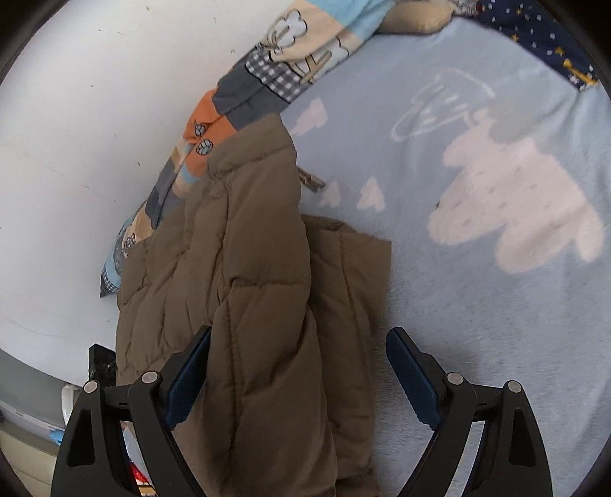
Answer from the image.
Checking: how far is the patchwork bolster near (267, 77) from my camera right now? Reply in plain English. It's 343mm away.
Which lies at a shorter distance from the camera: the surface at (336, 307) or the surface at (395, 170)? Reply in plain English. It looks like the surface at (336, 307) is nearer.
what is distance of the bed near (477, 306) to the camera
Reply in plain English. About 100mm from the camera.
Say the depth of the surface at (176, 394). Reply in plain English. Roughly 65mm.
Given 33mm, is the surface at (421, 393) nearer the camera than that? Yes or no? No
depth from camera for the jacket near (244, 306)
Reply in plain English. About 100mm.
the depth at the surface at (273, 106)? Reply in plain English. Maybe 401mm.
